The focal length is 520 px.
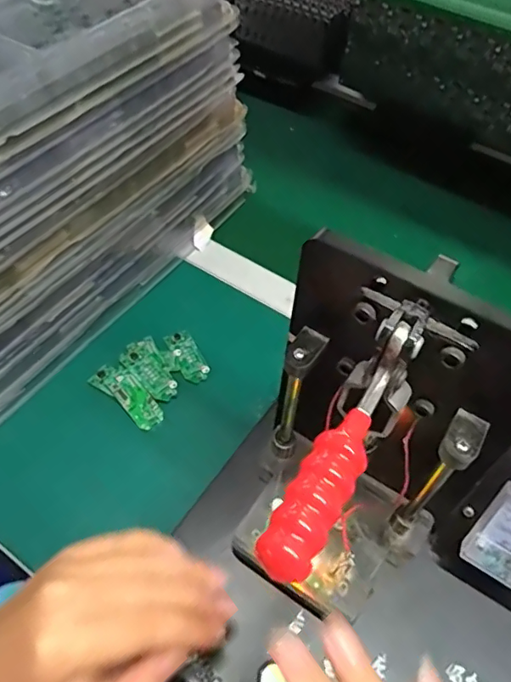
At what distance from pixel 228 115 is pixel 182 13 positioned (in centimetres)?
12.9

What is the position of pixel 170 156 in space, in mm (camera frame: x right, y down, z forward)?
(-78, -170, 479)

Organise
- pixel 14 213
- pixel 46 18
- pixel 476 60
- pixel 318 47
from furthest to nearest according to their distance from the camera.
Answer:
pixel 318 47 → pixel 476 60 → pixel 46 18 → pixel 14 213

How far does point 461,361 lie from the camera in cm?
21.5

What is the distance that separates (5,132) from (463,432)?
12.67 inches

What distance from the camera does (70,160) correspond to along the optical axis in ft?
1.255

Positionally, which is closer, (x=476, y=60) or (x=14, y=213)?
(x=14, y=213)

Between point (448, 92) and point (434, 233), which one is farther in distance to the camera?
point (434, 233)

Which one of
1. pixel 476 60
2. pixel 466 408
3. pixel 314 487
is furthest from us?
pixel 476 60

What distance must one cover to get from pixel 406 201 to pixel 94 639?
0.699m

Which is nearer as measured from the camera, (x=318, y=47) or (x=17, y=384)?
(x=17, y=384)

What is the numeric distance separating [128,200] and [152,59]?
4.56 inches

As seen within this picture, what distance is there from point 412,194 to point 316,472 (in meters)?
0.675

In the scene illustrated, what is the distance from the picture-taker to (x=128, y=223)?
0.473m

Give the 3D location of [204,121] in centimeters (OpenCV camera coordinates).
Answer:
(-4.9, -21.4, 50.7)

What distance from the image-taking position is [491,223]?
0.742 m

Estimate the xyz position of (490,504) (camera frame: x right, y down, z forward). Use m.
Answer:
(0.134, 0.093, 0.296)

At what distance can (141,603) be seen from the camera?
0.251m

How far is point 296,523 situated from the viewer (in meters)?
0.170

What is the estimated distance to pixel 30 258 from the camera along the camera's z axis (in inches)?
15.75

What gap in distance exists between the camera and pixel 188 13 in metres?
0.410

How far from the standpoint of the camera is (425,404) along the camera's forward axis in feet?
0.815

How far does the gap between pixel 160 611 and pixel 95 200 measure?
0.308 metres
